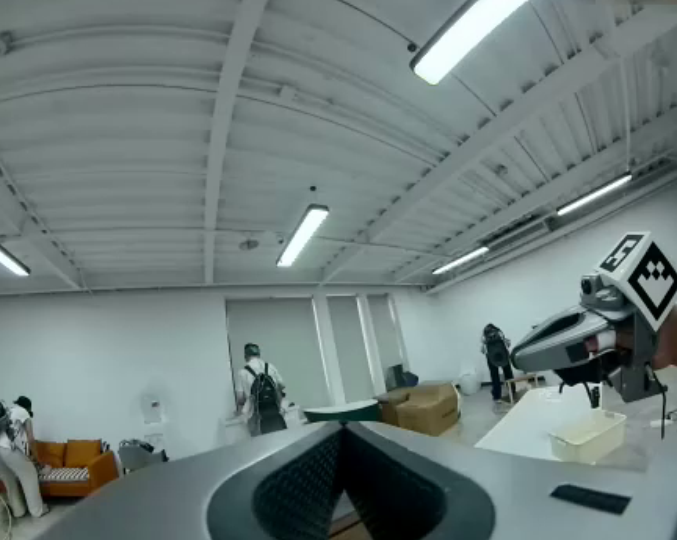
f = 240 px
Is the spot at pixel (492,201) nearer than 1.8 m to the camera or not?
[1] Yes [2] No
[2]
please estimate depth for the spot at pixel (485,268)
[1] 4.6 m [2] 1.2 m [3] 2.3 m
[1]
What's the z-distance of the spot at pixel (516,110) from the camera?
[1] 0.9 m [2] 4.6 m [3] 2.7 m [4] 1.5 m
[4]
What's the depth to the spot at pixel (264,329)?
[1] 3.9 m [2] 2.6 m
[1]
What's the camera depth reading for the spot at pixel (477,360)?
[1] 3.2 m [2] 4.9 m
[2]
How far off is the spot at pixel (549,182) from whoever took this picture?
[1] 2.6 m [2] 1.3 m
[1]
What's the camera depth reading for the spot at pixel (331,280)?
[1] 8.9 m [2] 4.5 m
[2]
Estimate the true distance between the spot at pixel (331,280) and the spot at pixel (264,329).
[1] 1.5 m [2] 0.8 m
[1]
